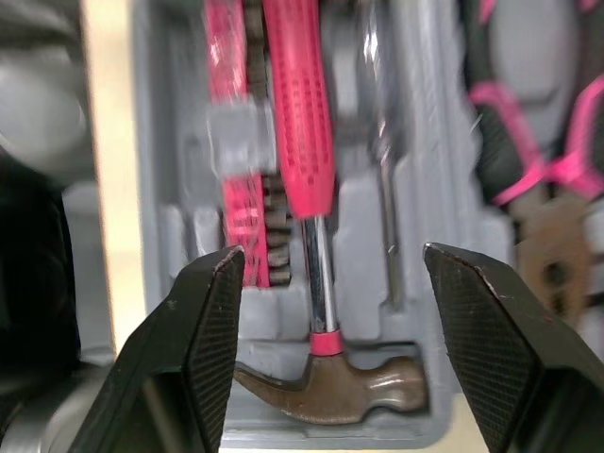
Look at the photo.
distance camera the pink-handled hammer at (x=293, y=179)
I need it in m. Looks like 0.148 m.
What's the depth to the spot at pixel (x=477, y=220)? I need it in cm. It's about 13.9 cm away.
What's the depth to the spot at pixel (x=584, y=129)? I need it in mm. Roughly 133 mm from the viewpoint.
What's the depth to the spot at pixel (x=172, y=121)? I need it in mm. The camera is 166 mm from the spot at pixel (x=172, y=121).
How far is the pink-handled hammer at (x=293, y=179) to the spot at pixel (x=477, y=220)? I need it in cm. Just about 7.1 cm.
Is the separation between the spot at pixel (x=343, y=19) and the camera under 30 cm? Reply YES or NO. YES.
